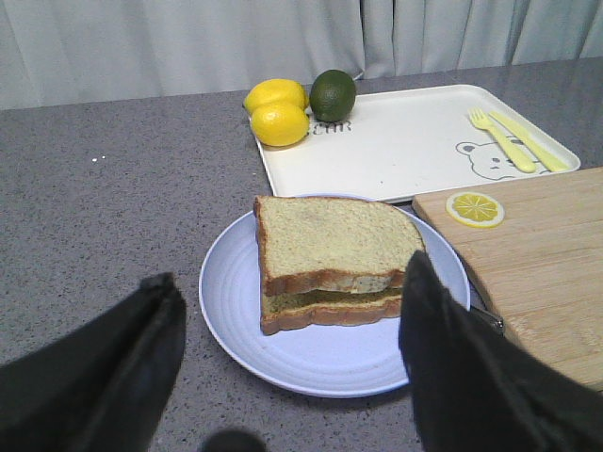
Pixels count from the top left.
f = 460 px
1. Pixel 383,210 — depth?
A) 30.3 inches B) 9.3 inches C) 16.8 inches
C
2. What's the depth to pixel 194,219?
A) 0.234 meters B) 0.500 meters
B
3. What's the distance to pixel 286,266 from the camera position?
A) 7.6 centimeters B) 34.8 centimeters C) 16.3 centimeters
B
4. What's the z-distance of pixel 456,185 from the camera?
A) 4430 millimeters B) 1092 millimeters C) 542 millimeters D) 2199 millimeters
C
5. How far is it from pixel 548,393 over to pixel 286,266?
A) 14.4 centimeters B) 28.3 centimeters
B
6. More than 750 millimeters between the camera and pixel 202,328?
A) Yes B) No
B
